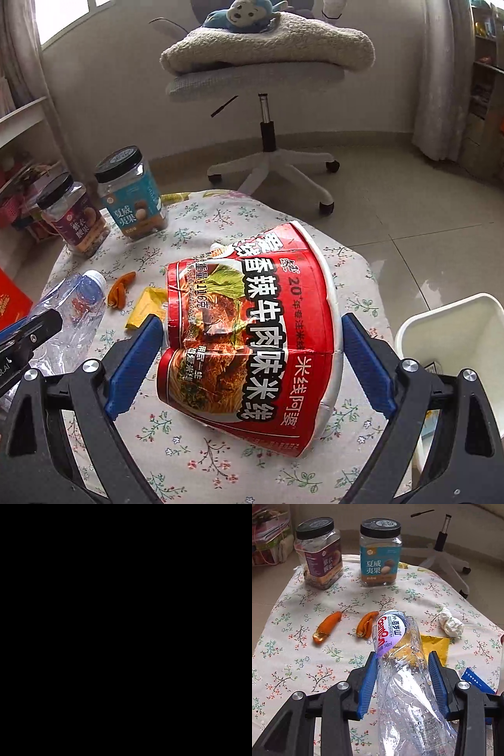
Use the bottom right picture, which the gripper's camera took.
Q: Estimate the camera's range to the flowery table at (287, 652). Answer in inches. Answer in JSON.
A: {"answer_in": 11.0}
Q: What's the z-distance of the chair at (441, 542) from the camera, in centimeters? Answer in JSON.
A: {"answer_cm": 71.4}
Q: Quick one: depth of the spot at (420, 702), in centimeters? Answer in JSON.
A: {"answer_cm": 9.5}
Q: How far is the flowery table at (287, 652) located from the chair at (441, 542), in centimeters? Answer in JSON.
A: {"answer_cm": 86.8}
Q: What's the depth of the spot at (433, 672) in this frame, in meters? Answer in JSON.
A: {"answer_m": 0.098}
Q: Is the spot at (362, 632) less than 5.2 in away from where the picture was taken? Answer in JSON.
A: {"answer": false}
